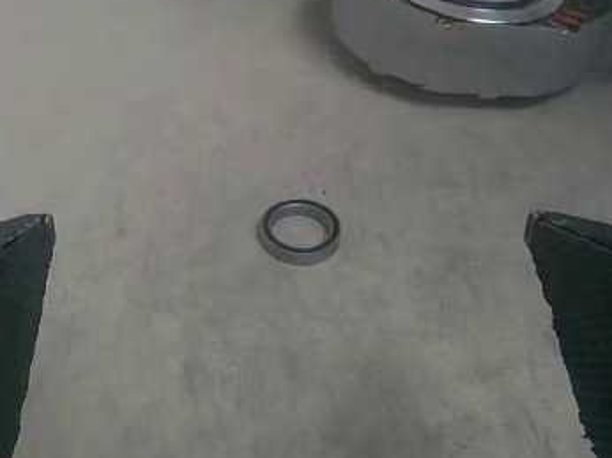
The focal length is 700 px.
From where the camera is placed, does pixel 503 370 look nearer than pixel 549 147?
Yes

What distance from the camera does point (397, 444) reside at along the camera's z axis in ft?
0.401

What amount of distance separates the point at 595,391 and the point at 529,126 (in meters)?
0.107

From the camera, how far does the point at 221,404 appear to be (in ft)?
0.403

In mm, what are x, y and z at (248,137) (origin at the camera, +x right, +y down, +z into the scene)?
(-15, -23, 172)

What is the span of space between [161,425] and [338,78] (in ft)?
0.366

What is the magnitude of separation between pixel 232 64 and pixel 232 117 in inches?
0.98

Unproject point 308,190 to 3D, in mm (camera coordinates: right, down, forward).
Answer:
(0, -9, 162)

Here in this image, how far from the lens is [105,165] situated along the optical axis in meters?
0.160

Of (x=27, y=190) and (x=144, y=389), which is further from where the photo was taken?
(x=27, y=190)

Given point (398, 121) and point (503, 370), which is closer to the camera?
point (503, 370)

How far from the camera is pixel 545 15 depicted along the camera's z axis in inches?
7.62

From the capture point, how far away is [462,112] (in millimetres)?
189

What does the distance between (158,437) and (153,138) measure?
0.257 ft

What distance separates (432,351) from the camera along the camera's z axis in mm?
136

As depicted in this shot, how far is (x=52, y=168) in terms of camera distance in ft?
0.519

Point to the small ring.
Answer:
(298, 229)

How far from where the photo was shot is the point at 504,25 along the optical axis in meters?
0.175
